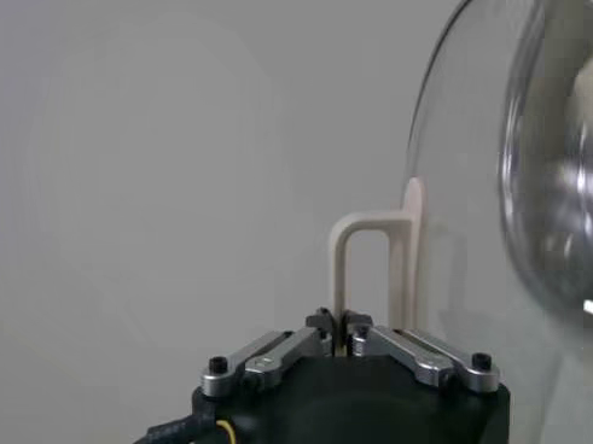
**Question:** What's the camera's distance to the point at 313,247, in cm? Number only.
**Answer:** 56.0

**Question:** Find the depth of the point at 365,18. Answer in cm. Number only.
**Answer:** 47.8

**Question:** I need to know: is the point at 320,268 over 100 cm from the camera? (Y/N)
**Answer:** N

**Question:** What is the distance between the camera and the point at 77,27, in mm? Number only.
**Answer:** 529

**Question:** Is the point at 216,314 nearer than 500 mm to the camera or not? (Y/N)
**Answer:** N

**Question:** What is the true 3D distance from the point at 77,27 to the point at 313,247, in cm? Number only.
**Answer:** 42.5

